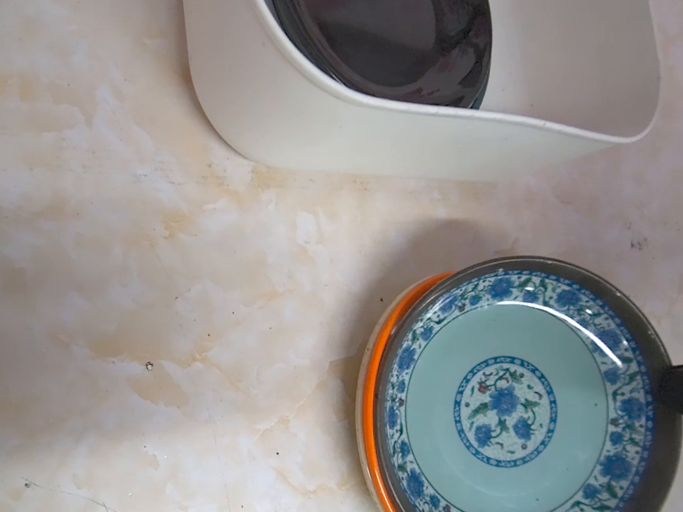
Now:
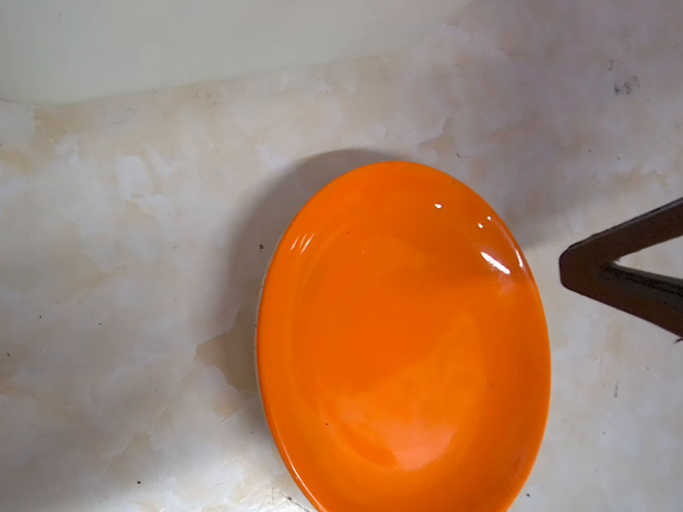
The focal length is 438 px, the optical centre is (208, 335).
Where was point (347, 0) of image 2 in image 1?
[491, 150]
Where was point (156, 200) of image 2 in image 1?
[319, 248]
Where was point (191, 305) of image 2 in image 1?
[330, 330]
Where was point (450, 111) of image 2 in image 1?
[517, 233]
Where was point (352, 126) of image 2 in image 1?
[452, 228]
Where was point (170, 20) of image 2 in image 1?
[391, 140]
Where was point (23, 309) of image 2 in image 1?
[223, 304]
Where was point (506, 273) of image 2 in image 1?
moved
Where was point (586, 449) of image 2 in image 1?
out of view
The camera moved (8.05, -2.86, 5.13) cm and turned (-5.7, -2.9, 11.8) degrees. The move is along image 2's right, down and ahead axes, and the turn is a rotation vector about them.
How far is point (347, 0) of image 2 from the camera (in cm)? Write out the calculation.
In image 1: (491, 150)
Lens distortion: small, but non-square pixels can throw off triangulation
Depth by eye ~ 14.4 cm
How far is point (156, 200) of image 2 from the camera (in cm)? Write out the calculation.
In image 1: (319, 248)
Lens distortion: small, but non-square pixels can throw off triangulation
Depth by eye ~ 17.7 cm
